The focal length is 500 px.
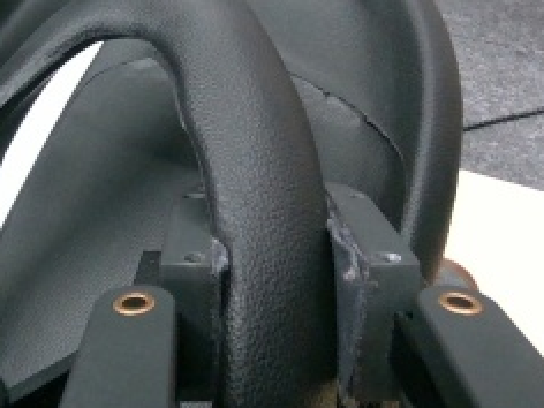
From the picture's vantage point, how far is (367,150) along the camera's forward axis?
0.130 m

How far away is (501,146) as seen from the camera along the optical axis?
1038mm

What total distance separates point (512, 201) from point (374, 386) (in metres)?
0.276

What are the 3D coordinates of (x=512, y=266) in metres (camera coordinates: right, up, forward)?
(0.138, -0.036, 0.303)

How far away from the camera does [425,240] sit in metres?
0.105

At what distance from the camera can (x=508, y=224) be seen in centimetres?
31.3

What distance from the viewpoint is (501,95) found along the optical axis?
1084mm

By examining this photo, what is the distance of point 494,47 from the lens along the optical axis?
1134mm

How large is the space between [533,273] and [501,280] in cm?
1.8

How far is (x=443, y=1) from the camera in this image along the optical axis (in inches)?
47.33

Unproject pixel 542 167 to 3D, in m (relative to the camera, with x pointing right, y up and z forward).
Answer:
(0.518, 0.071, 1.009)

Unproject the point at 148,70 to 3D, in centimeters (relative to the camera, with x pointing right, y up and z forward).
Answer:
(-4.3, 4.6, 16.9)

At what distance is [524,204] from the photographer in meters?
0.317

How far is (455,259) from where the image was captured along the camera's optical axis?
1.014ft

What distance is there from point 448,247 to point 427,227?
0.724 feet
